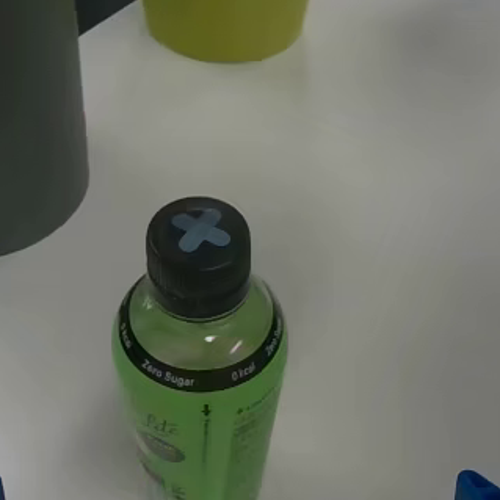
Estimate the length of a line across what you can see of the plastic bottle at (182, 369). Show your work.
True size ≈ 5.8 cm
Endpoints: (122, 385), (286, 343)
Size in pixels = sqrt((286 - 122)^2 + (385 - 343)^2) = 169 px
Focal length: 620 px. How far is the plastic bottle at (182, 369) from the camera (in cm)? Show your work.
Depth = focal length * true size / size in pixels = 620 * 5.8 / 169 = 21.3 cm
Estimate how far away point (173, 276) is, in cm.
17.1
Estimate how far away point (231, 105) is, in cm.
53.6
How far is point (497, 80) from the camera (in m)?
0.570
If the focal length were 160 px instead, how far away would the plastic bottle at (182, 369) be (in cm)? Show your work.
Depth = focal length * true size / size in pixels = 160 * 5.8 / 169 = 5.5 cm
